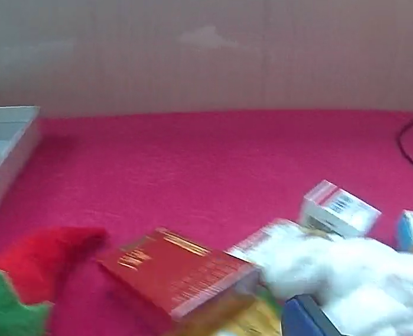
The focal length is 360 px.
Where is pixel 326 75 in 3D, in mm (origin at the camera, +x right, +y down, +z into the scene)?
(160, -119, 447)

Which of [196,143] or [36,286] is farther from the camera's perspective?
[196,143]

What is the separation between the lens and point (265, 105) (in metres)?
0.455

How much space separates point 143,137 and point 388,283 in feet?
0.941

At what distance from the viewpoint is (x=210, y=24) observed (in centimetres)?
39.5

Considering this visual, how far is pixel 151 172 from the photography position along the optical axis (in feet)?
1.064

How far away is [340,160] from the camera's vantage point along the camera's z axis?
0.359 metres

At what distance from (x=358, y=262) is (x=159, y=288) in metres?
0.105

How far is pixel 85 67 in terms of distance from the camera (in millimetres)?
396

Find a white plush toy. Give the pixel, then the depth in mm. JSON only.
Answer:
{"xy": [353, 287], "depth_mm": 171}

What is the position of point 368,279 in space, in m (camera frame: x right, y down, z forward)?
(0.086, 0.054, 0.168)

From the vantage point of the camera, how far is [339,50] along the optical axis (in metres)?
0.432

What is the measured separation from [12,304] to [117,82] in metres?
0.314

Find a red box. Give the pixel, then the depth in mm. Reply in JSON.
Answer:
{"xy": [181, 269], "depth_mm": 180}

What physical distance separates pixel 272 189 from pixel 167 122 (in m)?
0.163

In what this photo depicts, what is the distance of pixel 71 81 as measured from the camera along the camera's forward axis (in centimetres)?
40.1

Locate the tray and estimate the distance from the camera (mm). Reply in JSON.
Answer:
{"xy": [10, 168], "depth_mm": 278}

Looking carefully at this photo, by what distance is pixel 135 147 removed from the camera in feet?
1.192

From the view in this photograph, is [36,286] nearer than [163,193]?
Yes

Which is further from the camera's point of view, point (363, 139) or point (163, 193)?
point (363, 139)
